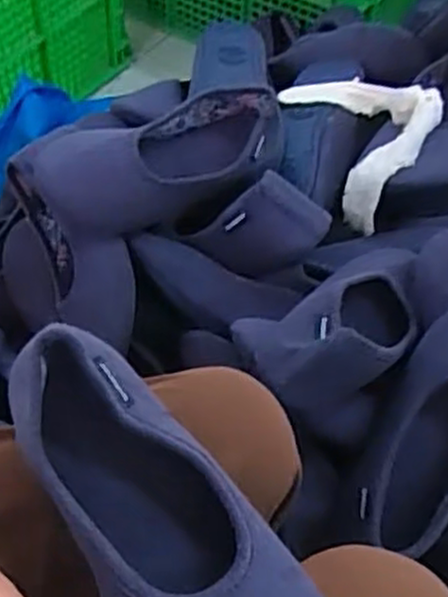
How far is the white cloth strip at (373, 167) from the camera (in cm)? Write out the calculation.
Edges: (278, 100), (443, 100)
Physical size ≈ 16.9 cm
Size in the image = 443 - 278 = 165 px
Focal length ≈ 750 px
Depth = focal length × physical size / size in the image = 750 × 16.9 / 165 = 76.8 cm
